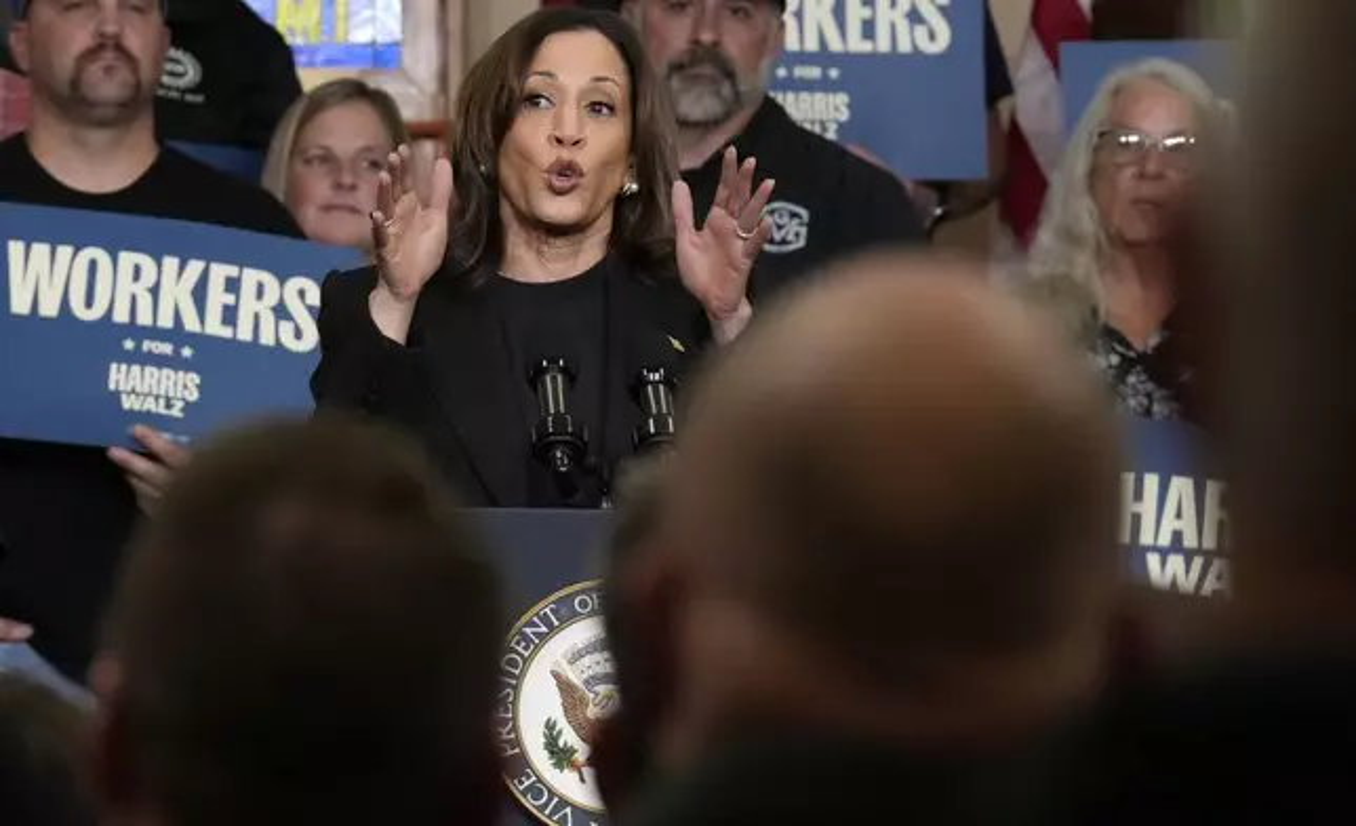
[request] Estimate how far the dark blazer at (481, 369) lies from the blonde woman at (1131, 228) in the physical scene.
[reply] 109.2 cm.
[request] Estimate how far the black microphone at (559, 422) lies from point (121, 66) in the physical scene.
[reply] 127.5 cm.
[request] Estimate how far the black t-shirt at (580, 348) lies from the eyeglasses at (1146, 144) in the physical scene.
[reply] 108.0 cm.
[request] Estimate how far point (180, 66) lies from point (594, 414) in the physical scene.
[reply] 188.7 cm.
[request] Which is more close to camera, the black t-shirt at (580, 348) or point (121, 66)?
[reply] The black t-shirt at (580, 348).
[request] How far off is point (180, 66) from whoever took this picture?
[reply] 538.0 cm.
